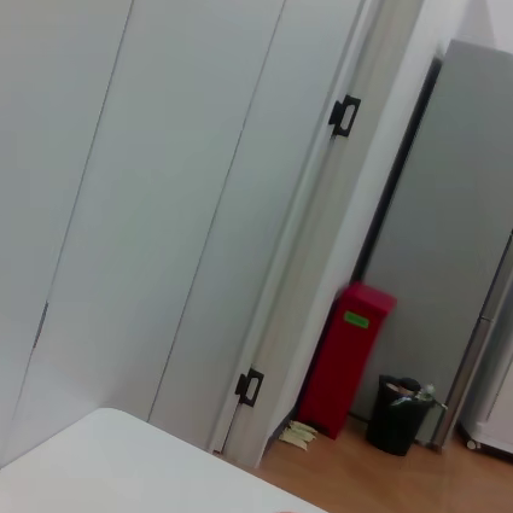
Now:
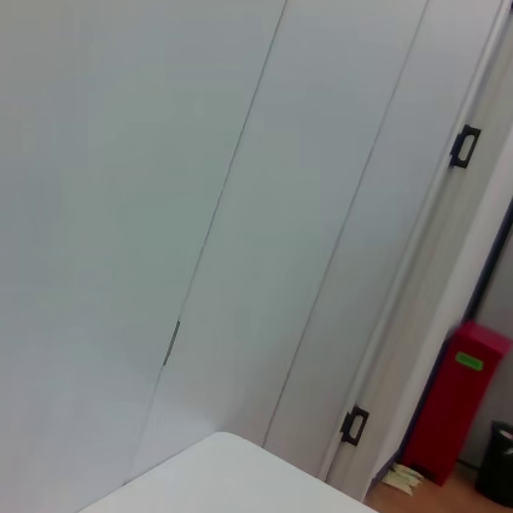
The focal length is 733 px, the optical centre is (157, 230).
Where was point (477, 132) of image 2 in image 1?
[357, 101]
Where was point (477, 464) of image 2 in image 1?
[367, 416]
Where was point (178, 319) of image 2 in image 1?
[45, 300]
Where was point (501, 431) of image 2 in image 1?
[388, 384]
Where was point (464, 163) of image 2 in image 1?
[345, 132]
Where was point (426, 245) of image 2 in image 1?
[313, 211]
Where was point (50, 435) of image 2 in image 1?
out of view
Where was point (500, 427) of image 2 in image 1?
[386, 381]
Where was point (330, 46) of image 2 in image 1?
[193, 19]
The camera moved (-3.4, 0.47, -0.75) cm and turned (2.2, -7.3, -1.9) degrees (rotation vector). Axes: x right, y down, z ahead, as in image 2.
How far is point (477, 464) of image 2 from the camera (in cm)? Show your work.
Same point in image 1: (367, 416)
Lens distortion: small
Corrected for the turn = (367, 416) rotated by (-2.2, 7.3, 1.9) degrees = (468, 465)
Disparity in x = 468 - 477 = -9 px, too small to triangulate
Depth by eye ≈ 321.2 cm
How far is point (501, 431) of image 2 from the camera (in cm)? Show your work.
Same point in image 1: (388, 384)
Lens distortion: small
Corrected for the turn = (388, 384) rotated by (-2.2, 7.3, 1.9) degrees = (492, 432)
Disparity in x = 492 - 501 = -9 px, too small to triangulate
Depth by eye ≈ 310.5 cm
